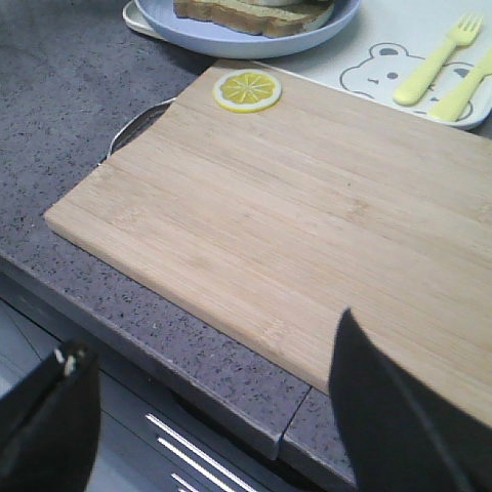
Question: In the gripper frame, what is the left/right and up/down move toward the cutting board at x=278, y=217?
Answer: Right: 4.9 centimetres, then down: 4.1 centimetres

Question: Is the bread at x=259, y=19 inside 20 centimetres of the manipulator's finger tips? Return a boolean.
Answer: False

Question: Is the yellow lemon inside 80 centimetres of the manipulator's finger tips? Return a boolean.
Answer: True

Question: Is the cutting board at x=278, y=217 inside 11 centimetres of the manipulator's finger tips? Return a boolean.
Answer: False

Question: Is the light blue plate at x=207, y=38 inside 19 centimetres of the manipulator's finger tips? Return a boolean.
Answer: False

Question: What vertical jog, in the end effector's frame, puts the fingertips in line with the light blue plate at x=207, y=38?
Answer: Up: 7.6 centimetres

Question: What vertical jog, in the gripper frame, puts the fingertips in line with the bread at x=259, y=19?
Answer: Up: 9.2 centimetres

